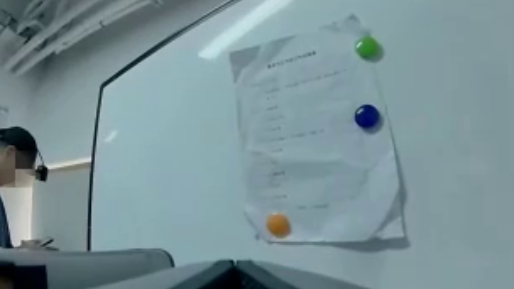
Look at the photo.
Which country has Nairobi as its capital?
Nairobi is the capital of Kenya.
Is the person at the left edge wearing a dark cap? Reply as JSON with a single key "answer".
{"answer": "yes"}
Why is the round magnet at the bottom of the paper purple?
It's orange, not purple.
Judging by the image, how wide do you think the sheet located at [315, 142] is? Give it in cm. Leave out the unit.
21.4
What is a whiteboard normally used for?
It is used for writing or drawing with markers that can be wiped off.
